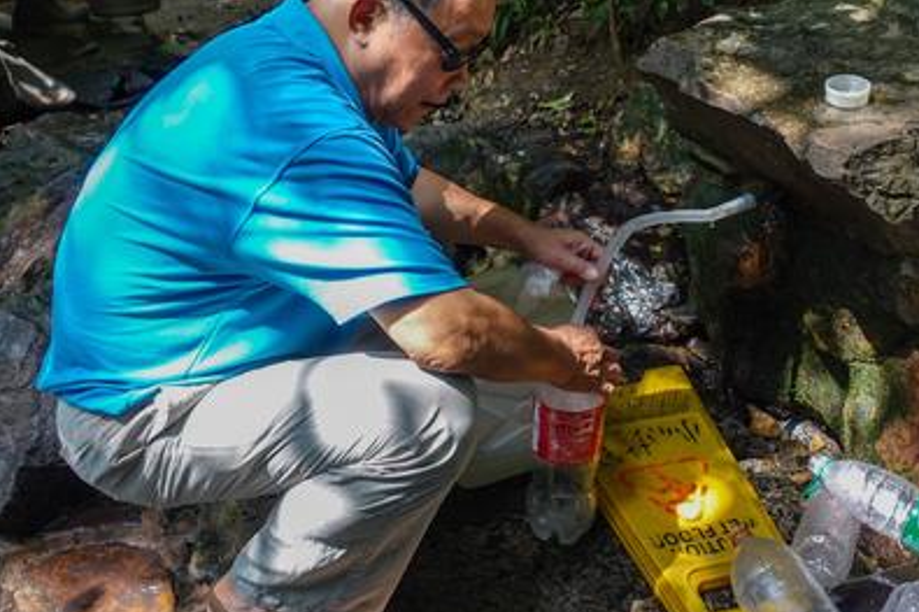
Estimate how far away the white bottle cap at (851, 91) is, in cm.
283.4
